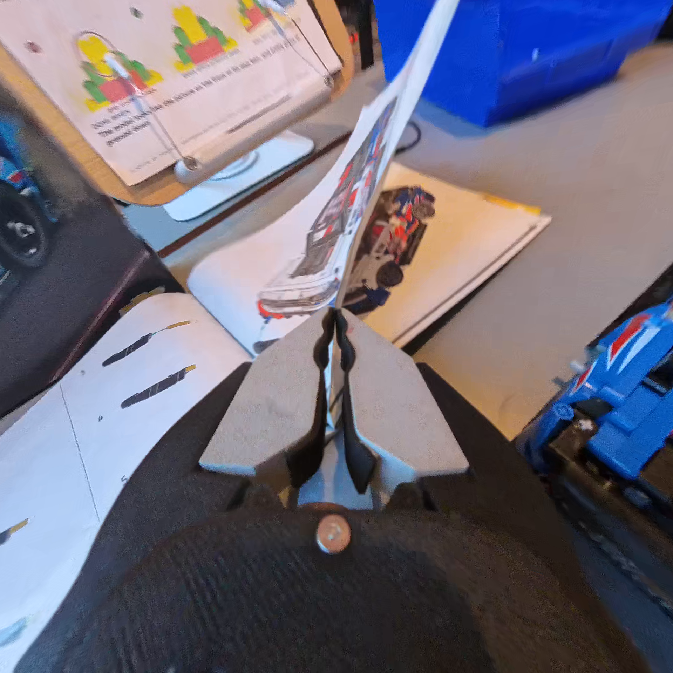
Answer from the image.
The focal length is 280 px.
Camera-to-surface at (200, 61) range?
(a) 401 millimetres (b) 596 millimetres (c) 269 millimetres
c
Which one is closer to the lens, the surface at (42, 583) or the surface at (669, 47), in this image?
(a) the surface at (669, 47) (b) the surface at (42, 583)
b
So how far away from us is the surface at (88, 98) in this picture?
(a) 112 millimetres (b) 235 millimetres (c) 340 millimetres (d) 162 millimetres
b
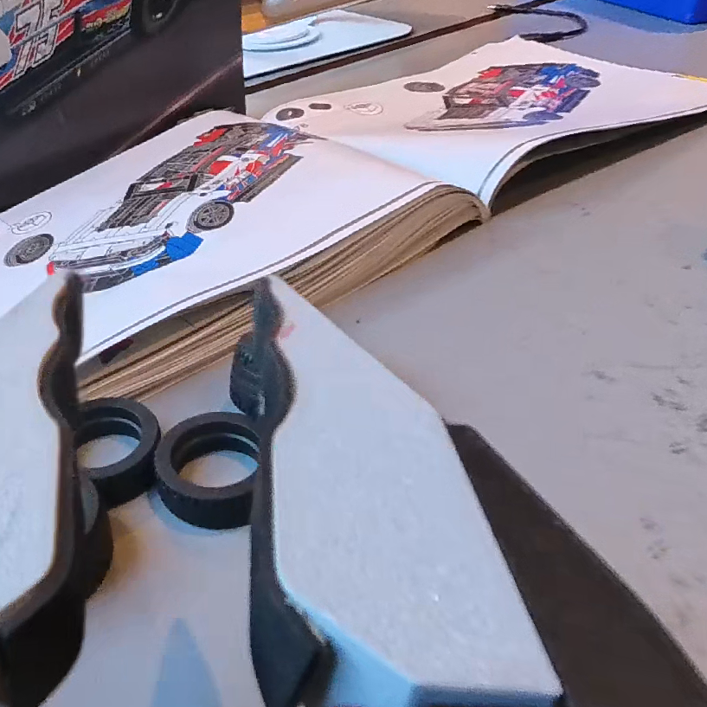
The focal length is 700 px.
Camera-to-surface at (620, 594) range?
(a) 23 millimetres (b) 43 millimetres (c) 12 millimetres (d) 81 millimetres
d
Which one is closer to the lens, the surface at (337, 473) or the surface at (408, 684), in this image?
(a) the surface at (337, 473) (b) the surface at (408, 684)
b
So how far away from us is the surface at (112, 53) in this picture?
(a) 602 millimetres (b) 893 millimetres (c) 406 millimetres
c
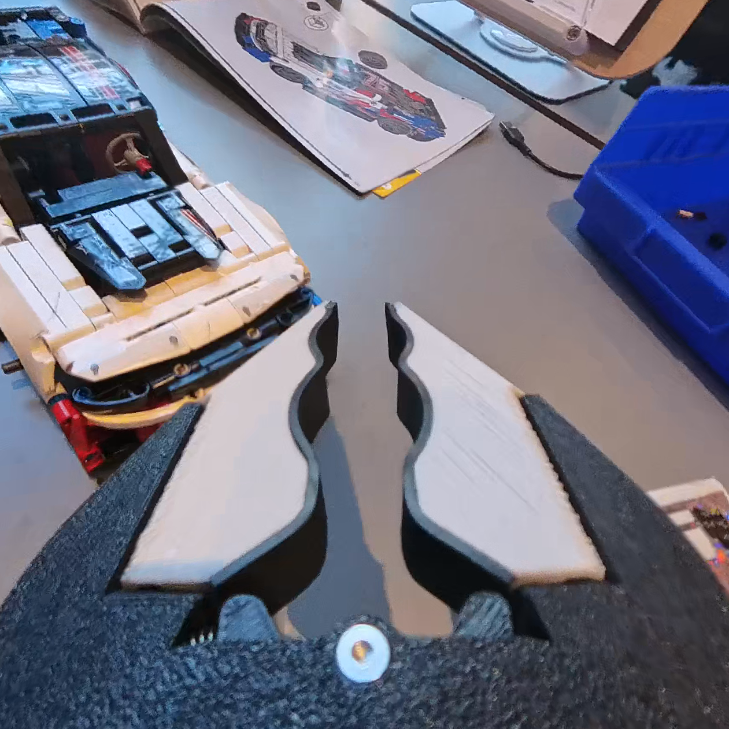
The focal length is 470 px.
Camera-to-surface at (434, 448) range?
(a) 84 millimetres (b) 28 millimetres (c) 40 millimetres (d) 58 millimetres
a
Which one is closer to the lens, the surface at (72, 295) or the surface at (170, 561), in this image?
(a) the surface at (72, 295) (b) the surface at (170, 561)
b
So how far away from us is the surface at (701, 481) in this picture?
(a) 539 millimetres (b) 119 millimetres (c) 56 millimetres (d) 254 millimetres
d
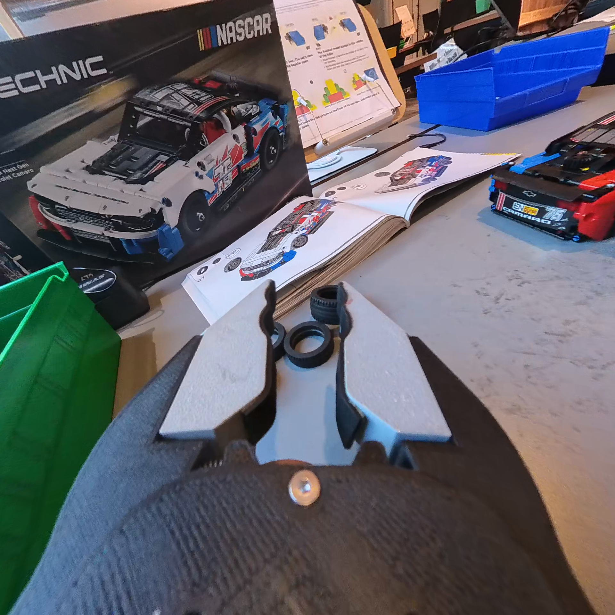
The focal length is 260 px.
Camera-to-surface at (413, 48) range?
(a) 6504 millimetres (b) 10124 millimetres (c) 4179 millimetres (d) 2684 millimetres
c
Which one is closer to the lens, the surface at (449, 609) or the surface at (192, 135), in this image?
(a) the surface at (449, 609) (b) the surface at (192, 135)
a
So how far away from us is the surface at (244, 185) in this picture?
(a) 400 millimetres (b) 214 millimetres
a
